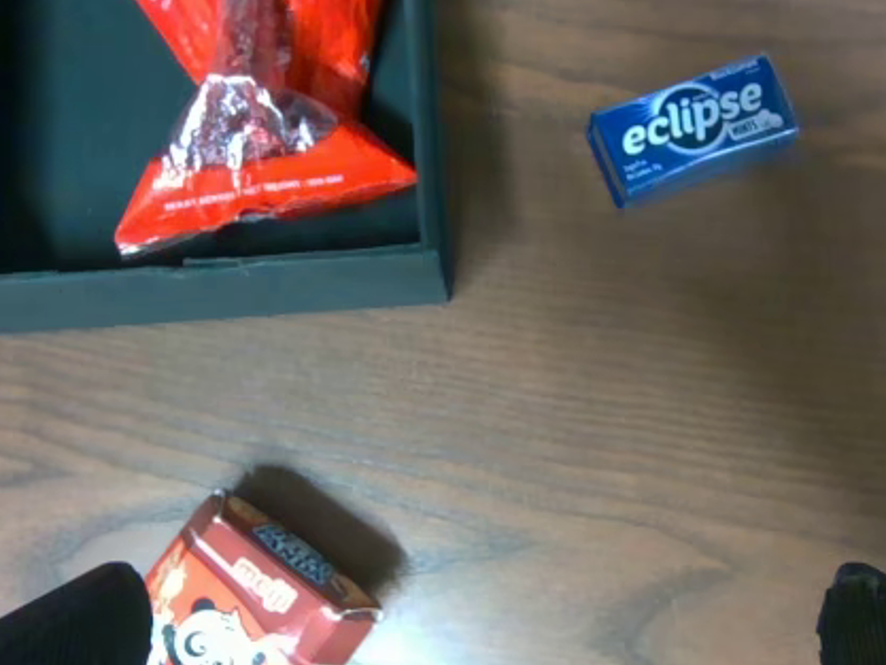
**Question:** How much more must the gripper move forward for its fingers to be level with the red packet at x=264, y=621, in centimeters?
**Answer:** Around 10.3 centimeters forward.

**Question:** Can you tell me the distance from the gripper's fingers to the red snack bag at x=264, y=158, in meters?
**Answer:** 0.199 meters from the fingertips.

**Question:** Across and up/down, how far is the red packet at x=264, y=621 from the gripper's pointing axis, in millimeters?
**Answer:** The gripper should go 74 millimeters left and 104 millimeters down.

